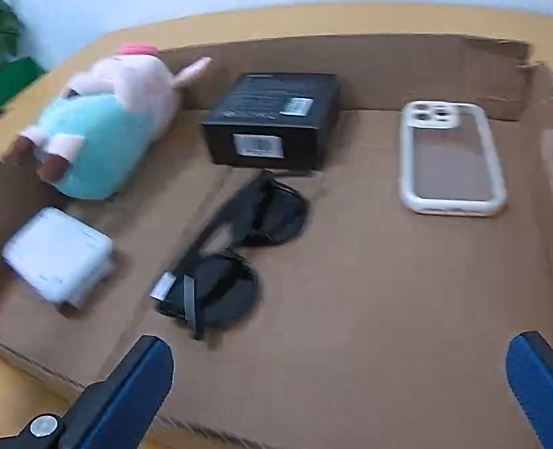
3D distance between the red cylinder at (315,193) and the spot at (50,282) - Not found.
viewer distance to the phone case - 30cm.
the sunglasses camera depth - 28cm.
